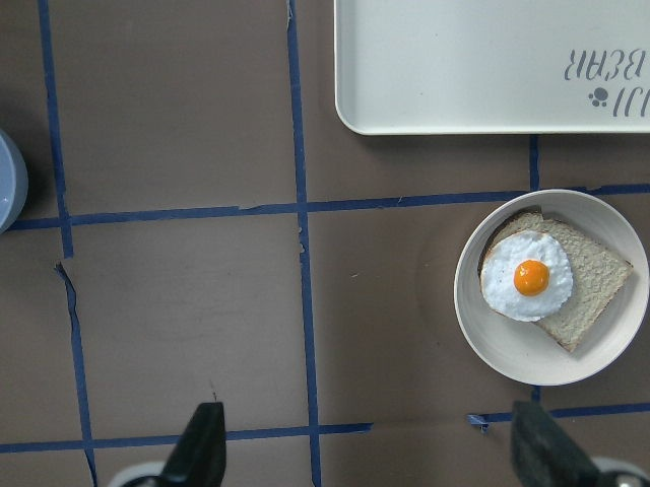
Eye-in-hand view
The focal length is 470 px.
1. Tell me: right or left, which direction moves the gripper away from the plate @ (518, 349)?
left
2. farther from the fingertips — the fried egg or the bread?
bread
3. Answer down or up: on screen, which way is the bread from the plate @ (518, 349)?
up
